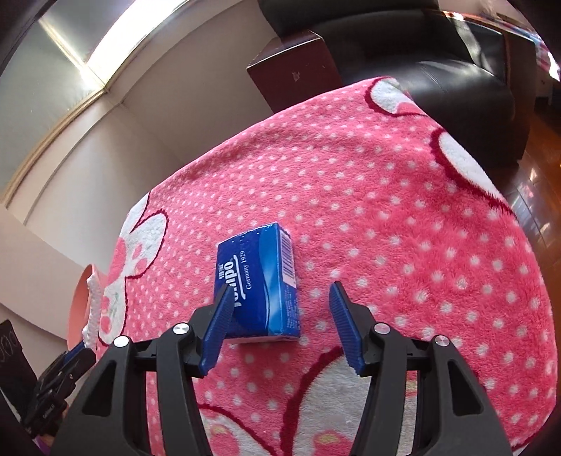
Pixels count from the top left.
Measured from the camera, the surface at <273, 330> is 10.8 centimeters away.
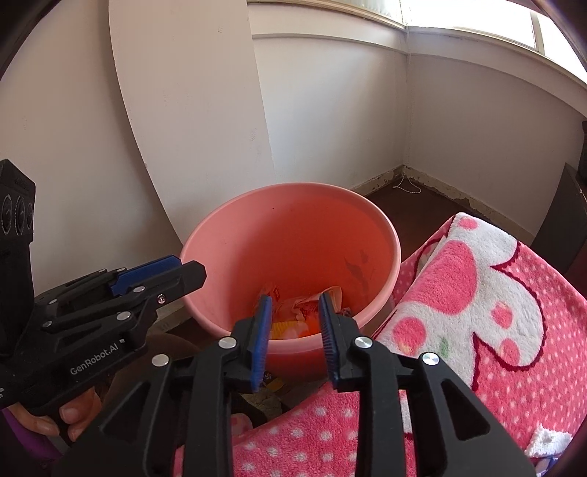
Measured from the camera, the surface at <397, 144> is 115.4 centimeters away.
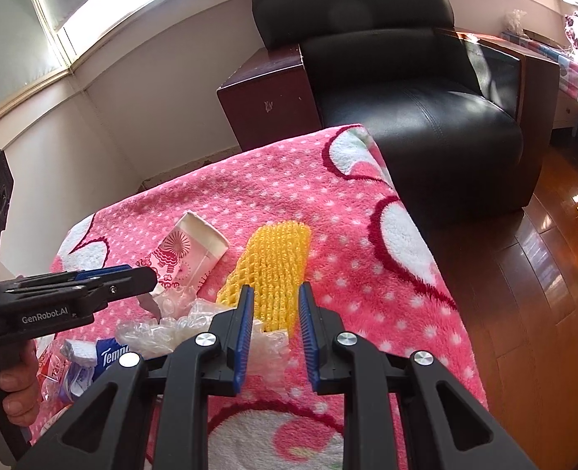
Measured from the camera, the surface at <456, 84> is 60.3 centimeters away.
